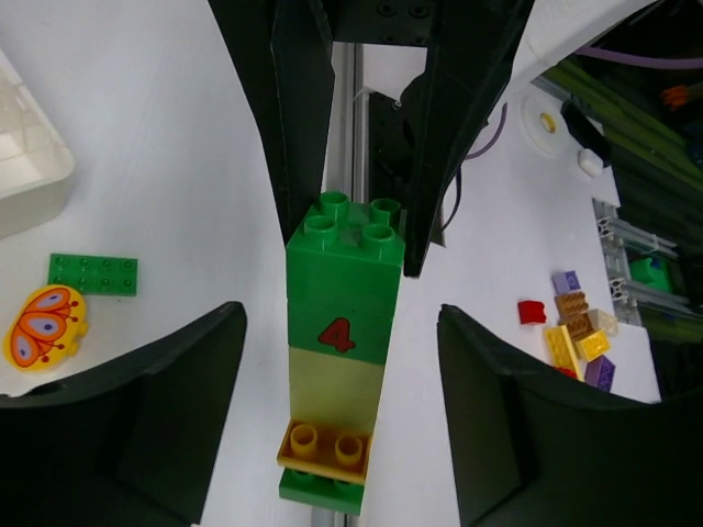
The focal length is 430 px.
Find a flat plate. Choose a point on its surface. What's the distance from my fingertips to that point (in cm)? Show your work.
Where the fingertips would meet: at (333, 315), depth ≈ 14.9 cm
Flat plate: at (95, 273), depth ≈ 34.8 cm
Forward = object depth - fingertip depth = 34.8 - 14.9 = 19.9 cm
Right of the fingertips ≈ -20.2 cm
Down from the fingertips ≈ -1.1 cm
Total distance = sqrt(forward^2 + right^2 + down^2) = sqrt(19.9^2 + (-20.2)^2 + (-1.1)^2) = 28.4 cm
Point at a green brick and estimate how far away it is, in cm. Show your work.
Position in the image: (341, 295)
Edges: (288, 243), (402, 260)
Apparent size = sqrt((402 - 288)^2 + (260 - 243)^2) = 115 px
Actual size ≈ 3.1 cm
Depth = focal length * actual size / apparent size = 430 * 3.1 / 115 = 11.6 cm
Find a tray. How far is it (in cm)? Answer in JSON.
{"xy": [28, 165], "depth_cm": 35.0}
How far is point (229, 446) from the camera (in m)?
0.367
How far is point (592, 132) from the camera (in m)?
0.863
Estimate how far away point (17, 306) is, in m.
0.322
